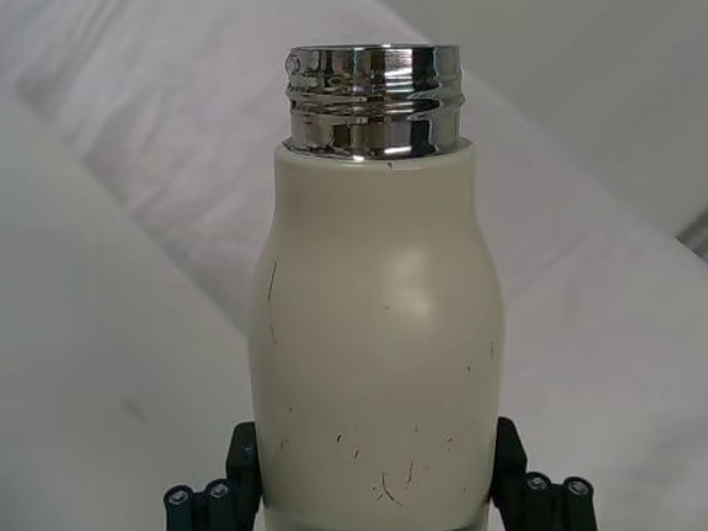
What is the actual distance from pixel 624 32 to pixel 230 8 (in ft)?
1.50

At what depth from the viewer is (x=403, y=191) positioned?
12.3 cm

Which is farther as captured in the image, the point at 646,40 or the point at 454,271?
the point at 646,40

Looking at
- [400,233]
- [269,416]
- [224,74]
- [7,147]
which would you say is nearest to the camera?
[400,233]

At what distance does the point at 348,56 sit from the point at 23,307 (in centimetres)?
35.7

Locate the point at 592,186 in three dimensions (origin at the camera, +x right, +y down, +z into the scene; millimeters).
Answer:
(201, -66, 481)

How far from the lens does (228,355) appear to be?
498 millimetres

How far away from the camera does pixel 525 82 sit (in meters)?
0.71

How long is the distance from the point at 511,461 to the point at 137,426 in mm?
285

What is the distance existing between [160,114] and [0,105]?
0.16 meters

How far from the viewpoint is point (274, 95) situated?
0.57 metres

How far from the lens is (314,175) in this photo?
0.12 m

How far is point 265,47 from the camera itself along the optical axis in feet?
1.88

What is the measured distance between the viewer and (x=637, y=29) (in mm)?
666

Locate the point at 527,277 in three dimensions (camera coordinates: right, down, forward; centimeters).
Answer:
(15.0, 1.0, 49.8)

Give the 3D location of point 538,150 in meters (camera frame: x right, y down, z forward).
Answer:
(0.159, -0.099, 0.492)

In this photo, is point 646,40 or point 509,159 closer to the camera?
point 509,159

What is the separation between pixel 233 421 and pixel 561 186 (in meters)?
0.33

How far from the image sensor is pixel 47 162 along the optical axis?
556mm

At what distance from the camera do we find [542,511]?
14.7cm

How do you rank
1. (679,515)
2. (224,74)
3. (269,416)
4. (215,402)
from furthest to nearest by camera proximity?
(224,74)
(679,515)
(215,402)
(269,416)

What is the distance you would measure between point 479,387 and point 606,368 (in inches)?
15.44

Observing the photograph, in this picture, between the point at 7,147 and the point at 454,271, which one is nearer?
the point at 454,271
